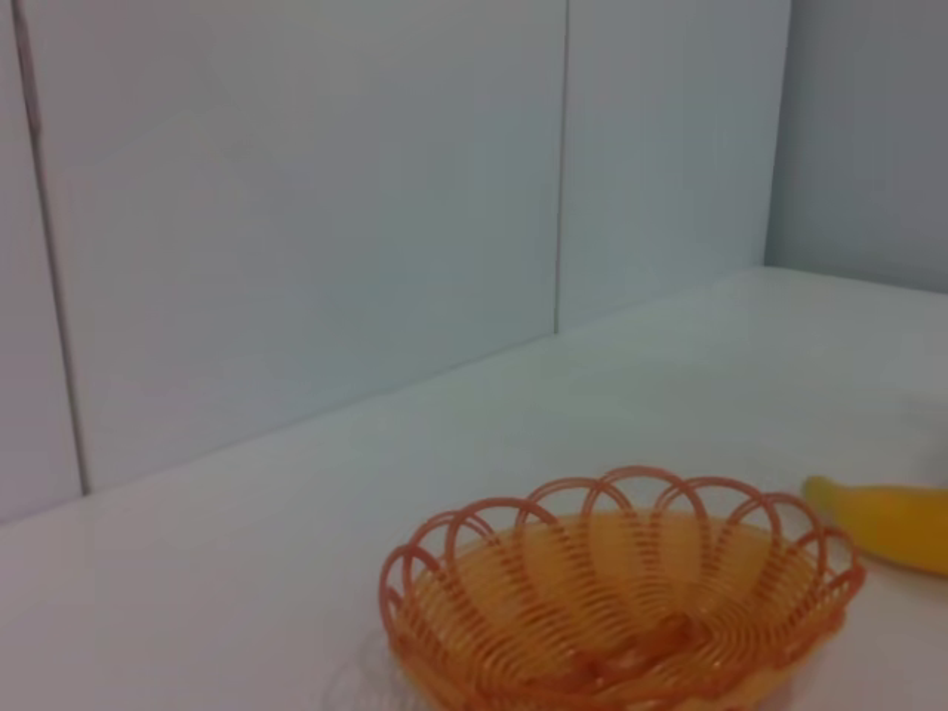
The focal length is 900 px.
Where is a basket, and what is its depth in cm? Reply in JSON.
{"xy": [622, 599], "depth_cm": 35.2}
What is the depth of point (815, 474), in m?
0.493
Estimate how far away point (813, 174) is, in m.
0.959
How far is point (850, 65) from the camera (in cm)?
91.1
